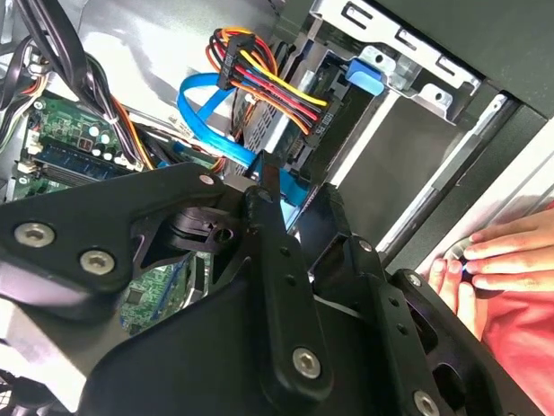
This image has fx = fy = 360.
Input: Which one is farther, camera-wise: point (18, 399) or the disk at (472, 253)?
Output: The farther one is the disk at (472, 253).
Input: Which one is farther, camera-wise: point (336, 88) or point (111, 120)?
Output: The farther one is point (111, 120).
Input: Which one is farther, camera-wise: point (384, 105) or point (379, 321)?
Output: The farther one is point (384, 105).
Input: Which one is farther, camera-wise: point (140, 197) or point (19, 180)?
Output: The farther one is point (19, 180).
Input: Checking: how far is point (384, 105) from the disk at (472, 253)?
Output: Close to 0.317 meters.
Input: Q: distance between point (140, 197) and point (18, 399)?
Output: Roughly 0.340 meters in a straight line.
